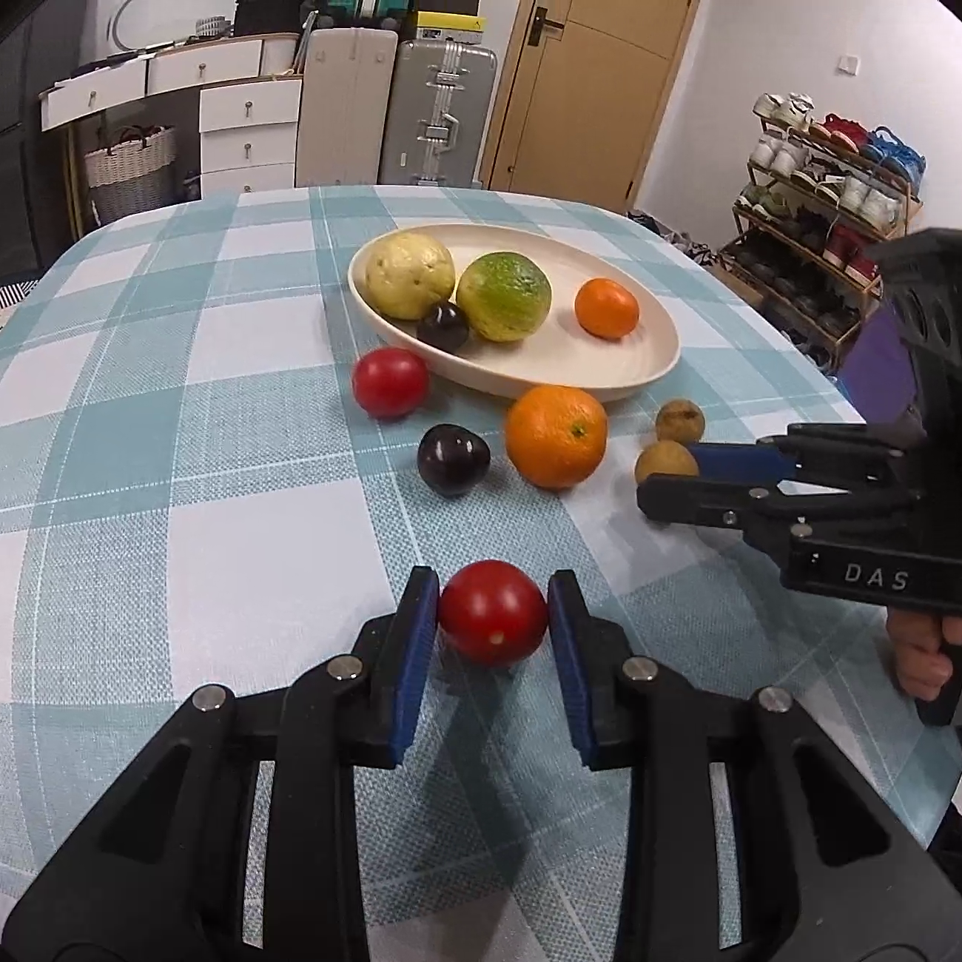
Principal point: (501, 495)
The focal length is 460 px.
xyz of the dark plum relative to the camera, in centimetres, axes x right, y down, z forward.
(-1.3, -0.1, 15.8)
